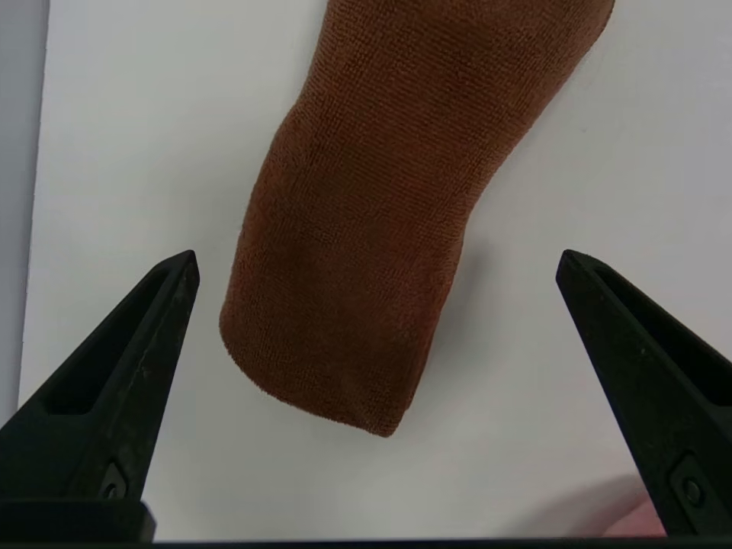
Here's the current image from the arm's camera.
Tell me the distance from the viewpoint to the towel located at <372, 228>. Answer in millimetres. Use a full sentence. Looking through the camera, the towel located at <372, 228> is about 144 millimeters away.
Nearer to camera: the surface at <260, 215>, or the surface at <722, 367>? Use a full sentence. Out of the surface at <260, 215> and the surface at <722, 367>, closest to the camera is the surface at <722, 367>.
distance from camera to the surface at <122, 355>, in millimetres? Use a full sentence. The distance between the lens and the surface at <122, 355> is 85 millimeters.
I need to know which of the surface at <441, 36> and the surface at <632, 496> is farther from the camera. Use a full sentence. Given the surface at <441, 36> and the surface at <632, 496>, the farther one from the lens is the surface at <632, 496>.
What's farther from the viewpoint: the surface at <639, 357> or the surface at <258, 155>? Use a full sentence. Of the surface at <639, 357> and the surface at <258, 155>, the more distant from the viewpoint is the surface at <258, 155>.
